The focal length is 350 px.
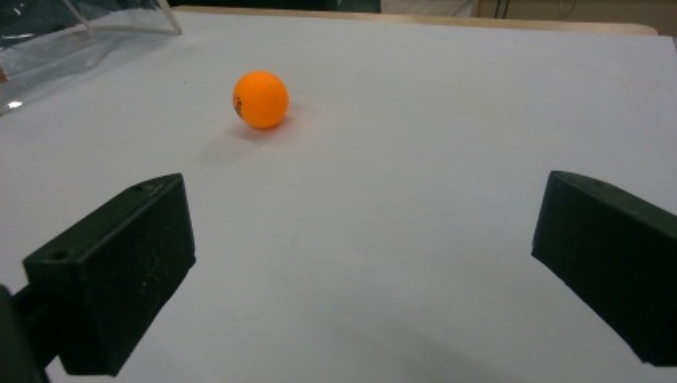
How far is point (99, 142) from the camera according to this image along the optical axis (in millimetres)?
275

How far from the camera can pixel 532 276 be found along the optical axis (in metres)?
0.14

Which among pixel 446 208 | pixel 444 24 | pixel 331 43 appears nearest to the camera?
pixel 446 208

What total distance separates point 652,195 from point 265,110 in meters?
0.22

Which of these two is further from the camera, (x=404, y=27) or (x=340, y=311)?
(x=404, y=27)

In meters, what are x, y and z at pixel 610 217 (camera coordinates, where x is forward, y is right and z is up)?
(0.069, 0.055, -0.005)

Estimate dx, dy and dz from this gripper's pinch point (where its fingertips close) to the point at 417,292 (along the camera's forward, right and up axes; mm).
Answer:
(33, 25, -36)

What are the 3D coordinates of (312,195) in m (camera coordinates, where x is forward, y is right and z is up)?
(0.200, -0.015, -0.002)

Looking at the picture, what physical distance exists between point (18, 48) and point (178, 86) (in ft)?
1.19

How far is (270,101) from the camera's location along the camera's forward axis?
241 millimetres

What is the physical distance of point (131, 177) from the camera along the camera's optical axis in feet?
0.76

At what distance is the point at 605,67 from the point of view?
10.79 inches

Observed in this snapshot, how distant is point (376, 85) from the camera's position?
29.8 centimetres

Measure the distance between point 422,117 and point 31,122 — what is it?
35.0cm

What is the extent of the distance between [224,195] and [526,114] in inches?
8.16

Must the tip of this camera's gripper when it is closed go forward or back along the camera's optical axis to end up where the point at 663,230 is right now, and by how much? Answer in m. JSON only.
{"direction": "back", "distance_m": 0.051}

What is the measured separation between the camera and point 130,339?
0.213ft

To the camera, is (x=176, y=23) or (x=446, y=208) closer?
(x=446, y=208)

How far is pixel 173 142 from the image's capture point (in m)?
0.26

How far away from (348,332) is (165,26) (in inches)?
20.96

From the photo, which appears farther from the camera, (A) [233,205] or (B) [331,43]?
(B) [331,43]

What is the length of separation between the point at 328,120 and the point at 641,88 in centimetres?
22.4

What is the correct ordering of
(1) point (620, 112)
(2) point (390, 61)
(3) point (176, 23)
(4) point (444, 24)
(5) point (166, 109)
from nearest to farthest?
(1) point (620, 112) < (5) point (166, 109) < (2) point (390, 61) < (4) point (444, 24) < (3) point (176, 23)

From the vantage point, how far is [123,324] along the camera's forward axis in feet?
0.21

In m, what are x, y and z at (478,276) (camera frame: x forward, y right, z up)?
(0.148, 0.060, -0.037)

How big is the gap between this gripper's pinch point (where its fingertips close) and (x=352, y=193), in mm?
84

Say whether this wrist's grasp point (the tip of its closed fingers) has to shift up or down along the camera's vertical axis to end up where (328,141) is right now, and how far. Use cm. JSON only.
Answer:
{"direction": "up", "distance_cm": 4.1}
